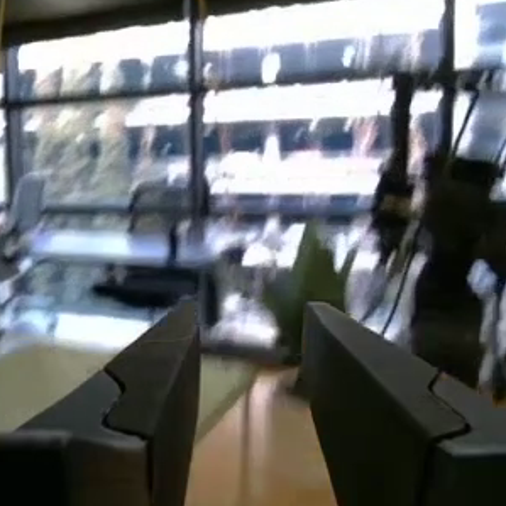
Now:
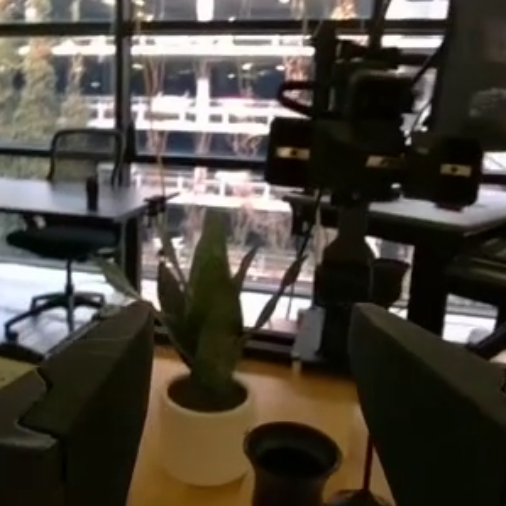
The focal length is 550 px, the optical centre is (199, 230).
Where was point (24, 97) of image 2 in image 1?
[100, 164]
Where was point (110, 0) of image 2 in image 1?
[181, 66]
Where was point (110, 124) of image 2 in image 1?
[184, 182]
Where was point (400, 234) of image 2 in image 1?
[497, 262]
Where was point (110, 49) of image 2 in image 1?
[183, 111]
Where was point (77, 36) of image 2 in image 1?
[151, 100]
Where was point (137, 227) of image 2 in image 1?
[214, 279]
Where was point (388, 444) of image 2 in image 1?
on the gripper
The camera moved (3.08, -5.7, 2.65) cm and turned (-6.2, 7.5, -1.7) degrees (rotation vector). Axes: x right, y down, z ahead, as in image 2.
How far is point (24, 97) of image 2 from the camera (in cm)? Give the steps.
Match in image 1: (100, 164)
Lens distortion: small
Corrected for the turn = (100, 164) rotated by (6.2, -7.5, 1.7) degrees = (24, 95)
Parallax in y = 95 - 97 = -2 px, too small to triangulate
Depth by eye ≈ 385.1 cm
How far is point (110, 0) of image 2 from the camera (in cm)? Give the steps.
Match in image 1: (181, 66)
Lens distortion: small
Corrected for the turn = (181, 66) rotated by (6.2, -7.5, 1.7) degrees = (112, -5)
Parallax in y = -5 - 0 = -5 px, too small to triangulate
Depth by eye ≈ 352.3 cm
